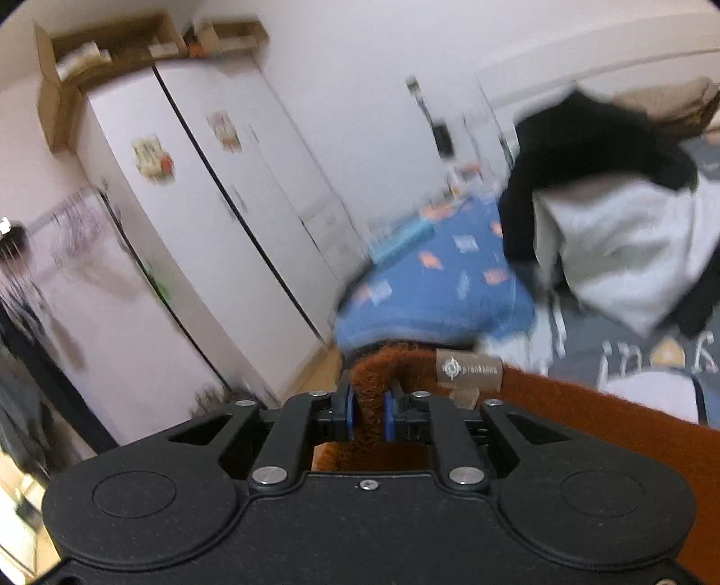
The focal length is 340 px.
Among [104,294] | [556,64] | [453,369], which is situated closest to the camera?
[453,369]

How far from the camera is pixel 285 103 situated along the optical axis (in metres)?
1.85

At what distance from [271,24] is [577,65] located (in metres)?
1.74

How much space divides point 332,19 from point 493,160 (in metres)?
1.20

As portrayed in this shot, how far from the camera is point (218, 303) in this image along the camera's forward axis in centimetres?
141.8

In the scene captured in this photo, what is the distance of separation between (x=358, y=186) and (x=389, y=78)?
72.3cm

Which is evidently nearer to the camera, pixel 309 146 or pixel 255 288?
pixel 255 288

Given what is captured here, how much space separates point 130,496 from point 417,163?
1.93 meters

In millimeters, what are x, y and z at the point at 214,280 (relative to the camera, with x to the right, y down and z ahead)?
(-705, -76, 1417)

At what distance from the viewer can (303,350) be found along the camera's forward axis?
176.6 centimetres

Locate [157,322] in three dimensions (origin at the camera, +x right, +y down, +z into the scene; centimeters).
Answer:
(-115.4, 13.9, 156.2)

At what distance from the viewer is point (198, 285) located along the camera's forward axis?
4.425 ft

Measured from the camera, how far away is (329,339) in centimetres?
191.6

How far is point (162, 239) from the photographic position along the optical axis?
1.23 meters

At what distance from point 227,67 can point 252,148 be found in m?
0.60

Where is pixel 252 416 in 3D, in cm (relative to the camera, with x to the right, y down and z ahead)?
(-3.3, 3.3, 8.6)

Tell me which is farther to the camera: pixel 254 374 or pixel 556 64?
pixel 254 374

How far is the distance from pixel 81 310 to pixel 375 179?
1834mm

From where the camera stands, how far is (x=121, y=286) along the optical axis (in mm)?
1422

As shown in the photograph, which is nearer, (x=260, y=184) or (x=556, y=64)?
(x=556, y=64)

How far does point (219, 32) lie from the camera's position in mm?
1424

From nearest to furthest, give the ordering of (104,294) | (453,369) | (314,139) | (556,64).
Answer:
(453,369), (556,64), (104,294), (314,139)

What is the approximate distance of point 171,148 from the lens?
1267mm
